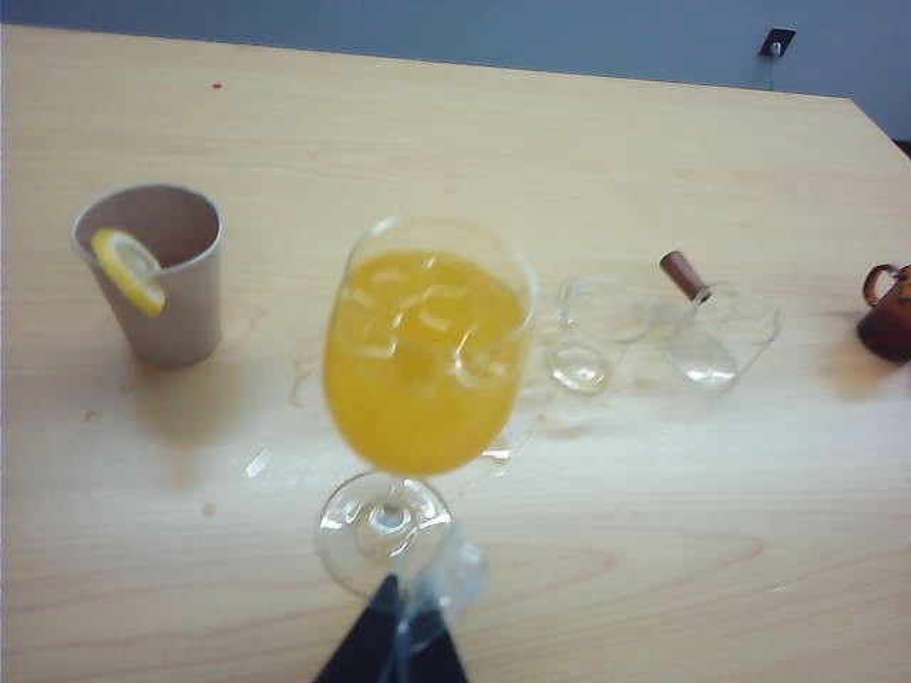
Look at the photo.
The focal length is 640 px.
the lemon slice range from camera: 12.4 inches
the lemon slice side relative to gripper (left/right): Left
